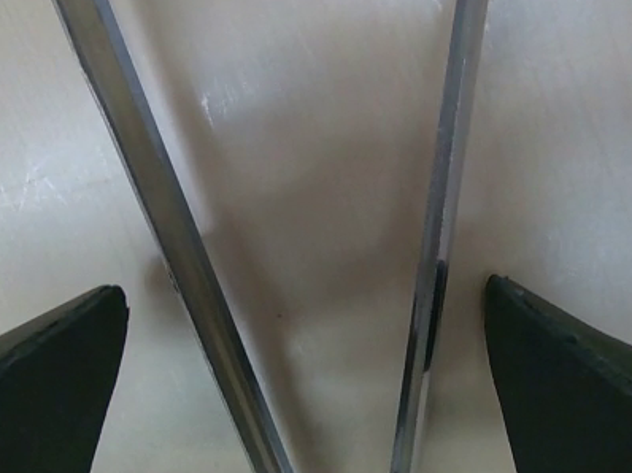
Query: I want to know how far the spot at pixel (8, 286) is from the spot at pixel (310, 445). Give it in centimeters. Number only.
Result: 8.7
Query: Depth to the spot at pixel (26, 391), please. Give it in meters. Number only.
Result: 0.101
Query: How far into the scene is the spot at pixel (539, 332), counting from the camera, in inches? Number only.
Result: 4.4
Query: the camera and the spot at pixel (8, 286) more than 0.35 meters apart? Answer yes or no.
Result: No.
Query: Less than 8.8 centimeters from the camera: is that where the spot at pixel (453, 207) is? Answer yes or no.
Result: No.
